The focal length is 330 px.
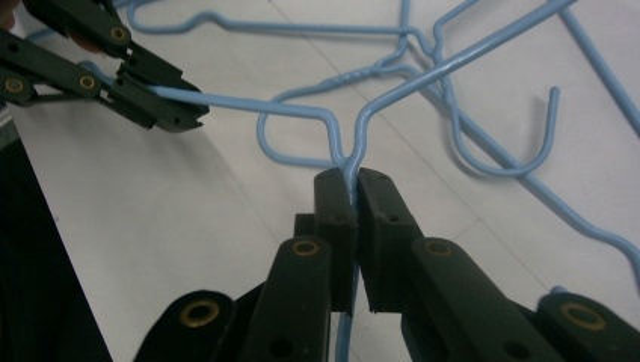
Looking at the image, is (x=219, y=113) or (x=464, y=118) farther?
(x=219, y=113)

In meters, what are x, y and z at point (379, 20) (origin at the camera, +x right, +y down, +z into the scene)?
(0.039, -0.105, 0.214)

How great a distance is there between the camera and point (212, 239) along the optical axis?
0.613 ft

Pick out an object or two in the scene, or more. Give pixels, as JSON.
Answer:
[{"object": "hanger wire", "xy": [423, 83]}]

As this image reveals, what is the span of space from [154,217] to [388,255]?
16.7 centimetres

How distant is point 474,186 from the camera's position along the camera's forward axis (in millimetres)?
174

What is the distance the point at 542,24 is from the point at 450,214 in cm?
13.2

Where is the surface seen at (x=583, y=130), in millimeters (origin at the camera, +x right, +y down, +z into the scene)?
(141, -27, 174)

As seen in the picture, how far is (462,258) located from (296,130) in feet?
0.479

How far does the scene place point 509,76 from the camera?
0.189 m

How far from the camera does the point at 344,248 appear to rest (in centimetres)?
7.6

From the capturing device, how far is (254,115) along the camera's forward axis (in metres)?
0.207

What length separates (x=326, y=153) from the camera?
0.630 feet

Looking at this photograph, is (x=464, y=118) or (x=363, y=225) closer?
(x=363, y=225)

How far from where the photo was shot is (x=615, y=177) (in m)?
0.165

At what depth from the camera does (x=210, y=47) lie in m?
0.227

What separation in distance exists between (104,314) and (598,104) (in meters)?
0.297

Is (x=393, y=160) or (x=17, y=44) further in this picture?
(x=393, y=160)
